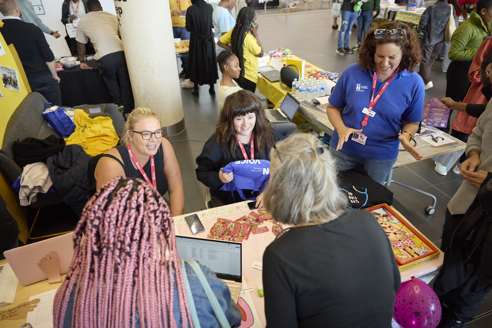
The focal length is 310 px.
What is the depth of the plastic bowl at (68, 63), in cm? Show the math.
Edge pixels: (59, 61), (76, 61)
Physical size ≈ 27.6 cm
Apparent size = 76 − 59 = 17 px
Distance = focal length × physical size / apparent size = 310 × 27.6 / 17 = 503.3 cm
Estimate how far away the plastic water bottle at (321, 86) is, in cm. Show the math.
Edge pixels: (321, 79), (320, 96)
Physical size ≈ 21.1 cm
Apparent size = √((321 − 320)² + (96 − 79)²) = 17 px
Distance = focal length × physical size / apparent size = 310 × 21.1 / 17 = 384.8 cm
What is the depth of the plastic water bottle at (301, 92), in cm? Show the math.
Edge pixels: (301, 82), (300, 101)
Physical size ≈ 22.1 cm
Apparent size = √((301 − 300)² + (101 − 82)²) = 19 px
Distance = focal length × physical size / apparent size = 310 × 22.1 / 19 = 360.6 cm
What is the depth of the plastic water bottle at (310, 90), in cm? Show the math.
Edge pixels: (310, 82), (310, 101)
Physical size ≈ 23.2 cm
Apparent size = 101 − 82 = 19 px
Distance = focal length × physical size / apparent size = 310 × 23.2 / 19 = 378.5 cm
